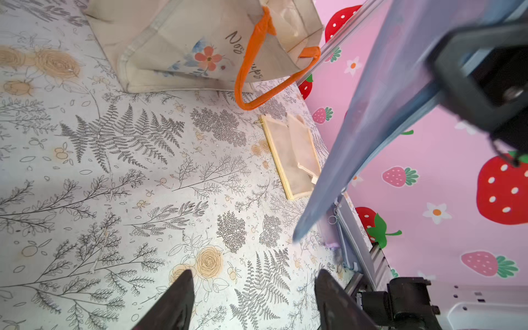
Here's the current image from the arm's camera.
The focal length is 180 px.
[INFO] the cream bag at (186, 43) position wrt fingertips (mm; positive means left and up and forward): (100, 121, 243)
